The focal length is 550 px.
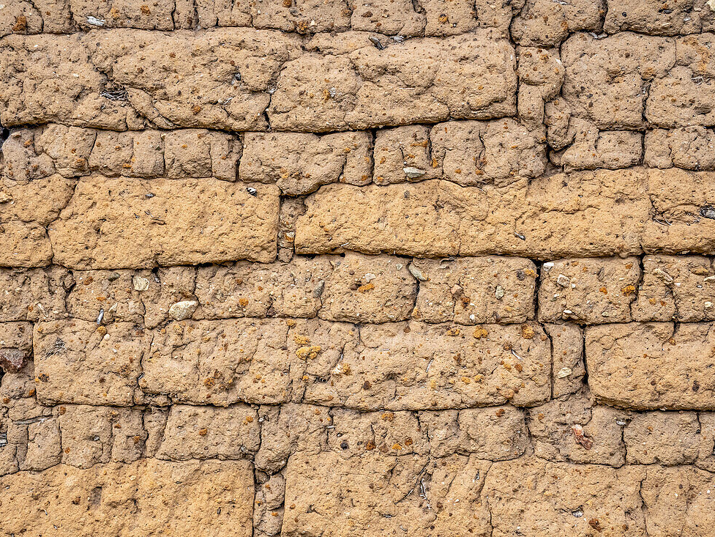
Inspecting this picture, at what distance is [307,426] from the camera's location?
2066 mm

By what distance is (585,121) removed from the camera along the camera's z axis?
2038 millimetres

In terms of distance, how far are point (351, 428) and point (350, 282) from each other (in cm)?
55

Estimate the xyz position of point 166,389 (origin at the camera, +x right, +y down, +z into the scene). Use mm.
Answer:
(-722, 457, 2066)

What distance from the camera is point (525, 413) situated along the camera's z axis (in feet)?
6.80

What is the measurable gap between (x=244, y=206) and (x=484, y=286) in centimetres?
94

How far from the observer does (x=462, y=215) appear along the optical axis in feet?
6.69

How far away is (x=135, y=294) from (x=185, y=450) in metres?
0.62

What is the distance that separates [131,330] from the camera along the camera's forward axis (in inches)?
82.4

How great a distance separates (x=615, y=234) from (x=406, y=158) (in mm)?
804

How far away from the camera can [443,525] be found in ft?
6.68

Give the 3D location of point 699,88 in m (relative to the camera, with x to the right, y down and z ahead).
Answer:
(1.23, -0.65, 2.00)

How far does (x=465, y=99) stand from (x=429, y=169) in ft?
0.93

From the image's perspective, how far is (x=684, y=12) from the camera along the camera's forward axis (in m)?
2.01

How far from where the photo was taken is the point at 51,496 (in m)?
2.06

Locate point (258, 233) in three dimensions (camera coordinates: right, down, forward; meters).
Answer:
(-0.37, -0.13, 2.06)

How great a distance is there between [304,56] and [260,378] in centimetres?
122

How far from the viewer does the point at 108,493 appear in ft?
6.77
